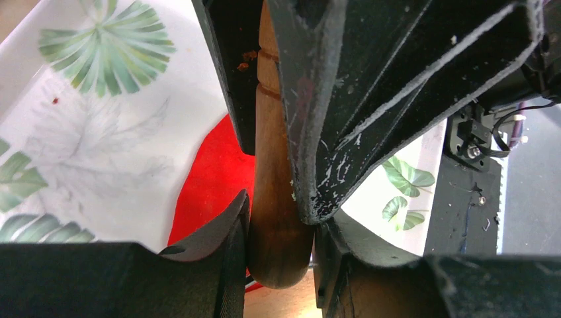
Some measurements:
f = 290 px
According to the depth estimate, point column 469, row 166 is 31.4cm from the camera.
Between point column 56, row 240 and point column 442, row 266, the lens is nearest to point column 442, row 266.
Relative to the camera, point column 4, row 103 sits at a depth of 14.8cm.
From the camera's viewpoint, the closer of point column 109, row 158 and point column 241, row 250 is point column 241, row 250.
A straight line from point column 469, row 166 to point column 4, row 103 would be 39.0cm long.
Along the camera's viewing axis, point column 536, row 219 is 36.2cm out.
